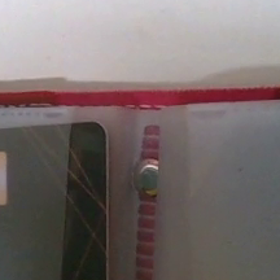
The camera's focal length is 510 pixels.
Measured from the camera, point (x=204, y=241) is 3 inches away.
The z-distance from the camera to point (x=262, y=213) is 3 inches.
Between point (x=9, y=78) and point (x=237, y=192), the greater distance from the camera belongs to point (x=9, y=78).
The photo places point (x=82, y=128) at a depth of 4 inches.
From the look of it, point (x=25, y=67) is 4 inches from the camera.
distance from point (x=262, y=213) to point (x=130, y=2) is roughly 2 inches
A string stretched from point (x=237, y=192) to point (x=25, y=67) would measure 2 inches.
